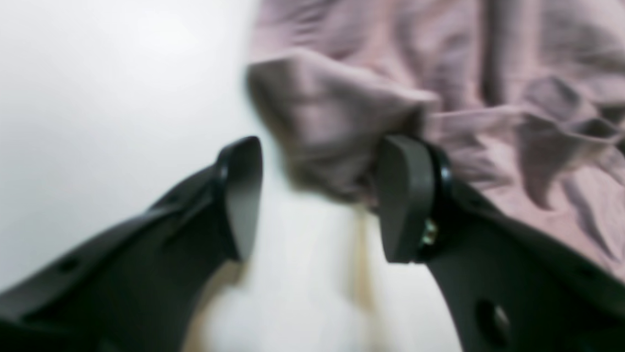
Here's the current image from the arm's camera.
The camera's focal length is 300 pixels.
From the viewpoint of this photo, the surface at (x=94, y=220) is 0.10 m away.
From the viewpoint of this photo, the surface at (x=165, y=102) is 0.12 m away.
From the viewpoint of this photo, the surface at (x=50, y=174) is 0.10 m away.
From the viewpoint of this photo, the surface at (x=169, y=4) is 0.12 m away.
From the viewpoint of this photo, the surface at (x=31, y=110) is 0.10 m away.
